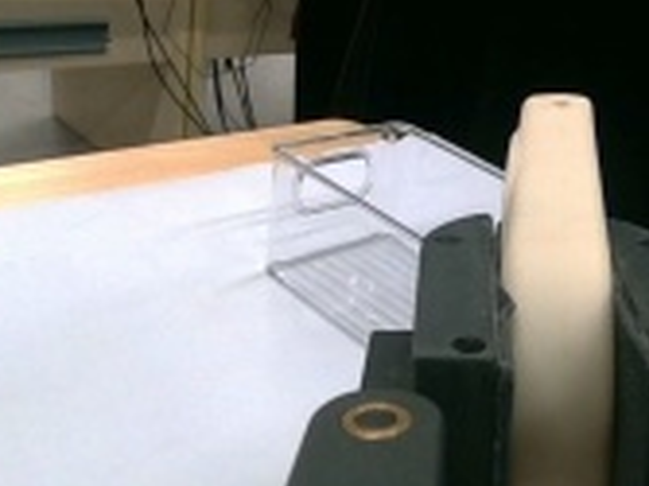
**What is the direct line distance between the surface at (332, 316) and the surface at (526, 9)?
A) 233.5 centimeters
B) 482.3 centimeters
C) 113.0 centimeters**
C)

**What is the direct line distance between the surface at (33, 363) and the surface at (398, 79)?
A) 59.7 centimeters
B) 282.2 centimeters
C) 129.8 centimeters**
C)

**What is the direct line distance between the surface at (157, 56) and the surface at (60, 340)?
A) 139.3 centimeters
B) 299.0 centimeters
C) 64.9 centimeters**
A)

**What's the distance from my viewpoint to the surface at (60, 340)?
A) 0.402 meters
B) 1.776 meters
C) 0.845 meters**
A)

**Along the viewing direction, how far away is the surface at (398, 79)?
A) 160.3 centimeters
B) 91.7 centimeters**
A)

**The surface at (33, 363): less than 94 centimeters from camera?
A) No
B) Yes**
B)

